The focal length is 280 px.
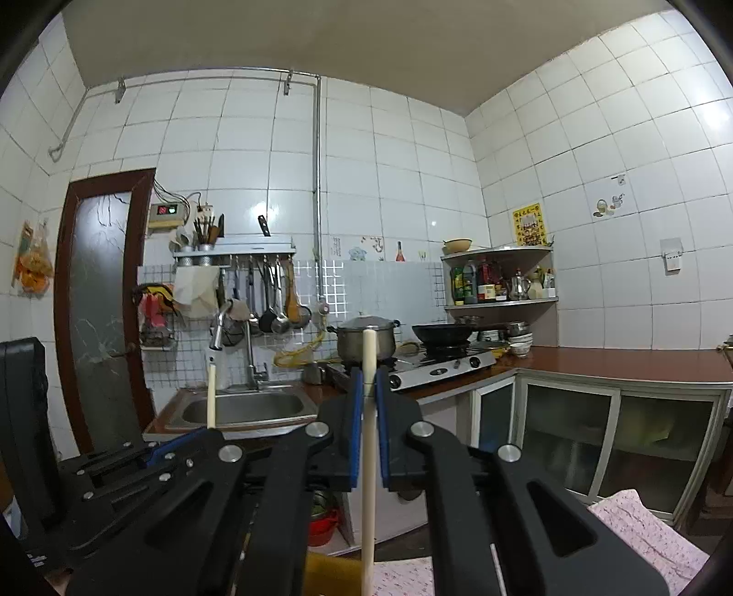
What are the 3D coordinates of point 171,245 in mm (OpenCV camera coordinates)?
(-945, -266, 1106)

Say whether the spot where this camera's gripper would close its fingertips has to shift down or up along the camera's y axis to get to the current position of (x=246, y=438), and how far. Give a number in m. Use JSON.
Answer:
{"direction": "down", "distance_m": 0.357}

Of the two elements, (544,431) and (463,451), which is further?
(544,431)

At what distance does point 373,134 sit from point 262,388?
1.633 metres

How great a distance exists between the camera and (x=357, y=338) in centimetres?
109.0

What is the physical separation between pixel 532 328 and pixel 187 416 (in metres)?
1.951

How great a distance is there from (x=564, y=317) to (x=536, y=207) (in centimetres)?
74.2

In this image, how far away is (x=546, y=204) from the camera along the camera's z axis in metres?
1.500

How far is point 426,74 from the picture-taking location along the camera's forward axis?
1517 millimetres

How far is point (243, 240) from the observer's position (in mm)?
1255

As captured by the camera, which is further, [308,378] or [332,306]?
[332,306]

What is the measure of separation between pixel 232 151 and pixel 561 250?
2011mm

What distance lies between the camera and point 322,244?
4.682 ft

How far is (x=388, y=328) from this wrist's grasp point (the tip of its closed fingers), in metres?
0.991

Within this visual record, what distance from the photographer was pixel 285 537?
0.129 ft

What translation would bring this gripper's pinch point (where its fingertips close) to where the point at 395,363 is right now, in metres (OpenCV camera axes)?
(0.120, 0.229, 1.049)

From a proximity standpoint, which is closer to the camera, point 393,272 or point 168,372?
point 168,372

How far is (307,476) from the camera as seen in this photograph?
6.2cm

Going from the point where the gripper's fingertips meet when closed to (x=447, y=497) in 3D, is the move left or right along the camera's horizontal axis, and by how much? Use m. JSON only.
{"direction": "right", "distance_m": 0.017}

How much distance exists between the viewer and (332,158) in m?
1.493

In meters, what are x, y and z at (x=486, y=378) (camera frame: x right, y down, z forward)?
(0.511, 0.329, 1.107)

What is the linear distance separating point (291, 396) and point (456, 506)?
1.109 metres

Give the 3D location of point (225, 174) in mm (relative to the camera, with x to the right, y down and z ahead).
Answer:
(-737, -660, 1233)

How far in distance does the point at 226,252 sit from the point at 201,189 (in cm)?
41.4

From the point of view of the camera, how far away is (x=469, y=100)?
1.796m
